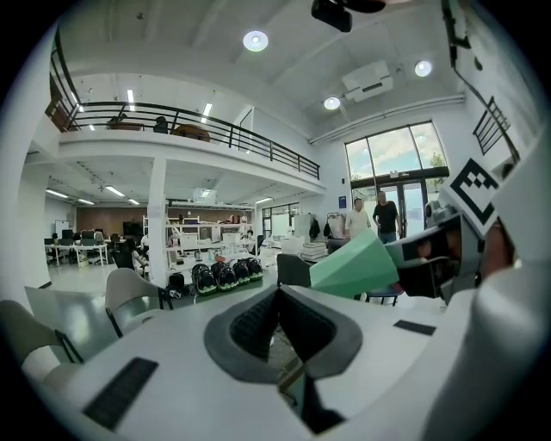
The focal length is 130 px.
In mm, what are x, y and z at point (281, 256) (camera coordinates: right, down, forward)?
(78, 397, 1418)

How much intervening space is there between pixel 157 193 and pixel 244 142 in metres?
2.245

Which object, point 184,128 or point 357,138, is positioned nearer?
point 184,128

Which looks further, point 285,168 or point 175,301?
point 285,168

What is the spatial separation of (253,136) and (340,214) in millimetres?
3814

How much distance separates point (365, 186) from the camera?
13.146 feet

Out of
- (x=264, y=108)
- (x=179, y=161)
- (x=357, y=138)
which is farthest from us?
(x=357, y=138)

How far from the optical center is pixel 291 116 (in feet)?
13.206

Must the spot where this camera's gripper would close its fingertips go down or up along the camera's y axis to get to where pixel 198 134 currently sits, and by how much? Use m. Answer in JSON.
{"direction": "up", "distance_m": 2.034}

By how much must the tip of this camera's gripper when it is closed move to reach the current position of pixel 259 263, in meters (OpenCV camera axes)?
(-0.324, 0.819, 2.474)

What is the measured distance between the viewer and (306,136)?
4.755 meters

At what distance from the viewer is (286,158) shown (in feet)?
12.712

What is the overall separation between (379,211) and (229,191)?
15.913ft

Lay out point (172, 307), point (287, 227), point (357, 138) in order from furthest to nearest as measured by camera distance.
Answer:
1. point (287, 227)
2. point (357, 138)
3. point (172, 307)

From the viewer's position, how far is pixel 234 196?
224.41 inches

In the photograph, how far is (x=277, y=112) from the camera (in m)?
3.622

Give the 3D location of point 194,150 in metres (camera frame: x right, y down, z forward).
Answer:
(-1.555, -1.359, 2.087)

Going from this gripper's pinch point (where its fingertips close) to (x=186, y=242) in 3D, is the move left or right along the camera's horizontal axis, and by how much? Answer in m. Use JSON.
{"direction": "left", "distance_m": 1.620}

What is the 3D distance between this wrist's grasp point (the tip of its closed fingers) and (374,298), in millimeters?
2344

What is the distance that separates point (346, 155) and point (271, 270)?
4.897 m

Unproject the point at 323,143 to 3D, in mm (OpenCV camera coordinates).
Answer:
(2091, -3356, 4955)

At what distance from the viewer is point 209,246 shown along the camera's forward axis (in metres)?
2.392

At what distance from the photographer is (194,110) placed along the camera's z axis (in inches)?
140.57

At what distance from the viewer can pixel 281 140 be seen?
4.019m

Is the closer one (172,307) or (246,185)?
(172,307)

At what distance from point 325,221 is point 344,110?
4.148 meters

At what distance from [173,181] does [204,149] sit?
2061 mm
